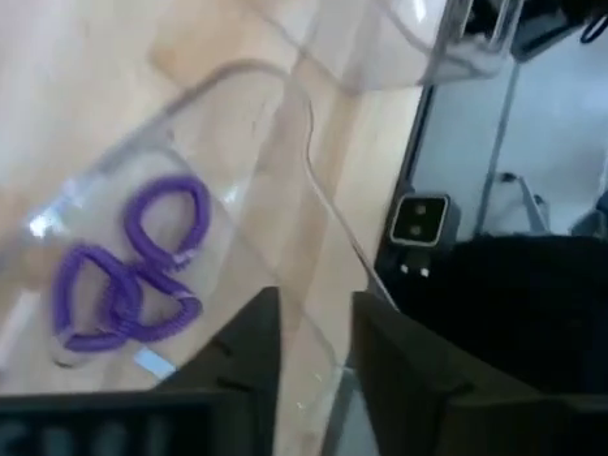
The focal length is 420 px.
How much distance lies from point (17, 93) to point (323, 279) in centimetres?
23.1

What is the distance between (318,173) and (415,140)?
0.467 ft

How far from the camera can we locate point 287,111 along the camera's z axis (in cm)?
29.9

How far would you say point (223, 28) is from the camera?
260 mm

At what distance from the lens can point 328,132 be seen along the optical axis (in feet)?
1.077

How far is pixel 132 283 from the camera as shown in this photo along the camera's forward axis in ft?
0.730

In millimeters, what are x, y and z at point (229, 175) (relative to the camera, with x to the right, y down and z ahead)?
(-48, -34, 268)

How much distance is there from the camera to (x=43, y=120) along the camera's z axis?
19.5cm

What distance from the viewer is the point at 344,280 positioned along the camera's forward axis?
0.350 meters

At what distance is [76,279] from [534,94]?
2374 millimetres

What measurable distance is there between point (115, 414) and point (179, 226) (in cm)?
21.9

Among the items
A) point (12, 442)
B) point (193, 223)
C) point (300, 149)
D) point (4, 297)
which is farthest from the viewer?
point (300, 149)

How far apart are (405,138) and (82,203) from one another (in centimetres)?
29.0

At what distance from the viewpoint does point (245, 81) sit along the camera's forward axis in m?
0.273

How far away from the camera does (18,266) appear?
7.47 inches

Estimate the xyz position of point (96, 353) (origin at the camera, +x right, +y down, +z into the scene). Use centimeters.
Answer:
(-10.9, 6.6, 21.4)

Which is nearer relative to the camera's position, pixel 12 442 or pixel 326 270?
pixel 12 442

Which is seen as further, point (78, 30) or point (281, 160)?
point (281, 160)

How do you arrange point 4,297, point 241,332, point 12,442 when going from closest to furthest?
point 12,442 < point 241,332 < point 4,297

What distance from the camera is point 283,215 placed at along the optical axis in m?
0.301

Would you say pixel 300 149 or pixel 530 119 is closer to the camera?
pixel 300 149

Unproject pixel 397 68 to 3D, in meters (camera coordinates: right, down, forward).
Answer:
(0.082, -0.141, 0.379)

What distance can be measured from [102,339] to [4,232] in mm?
69
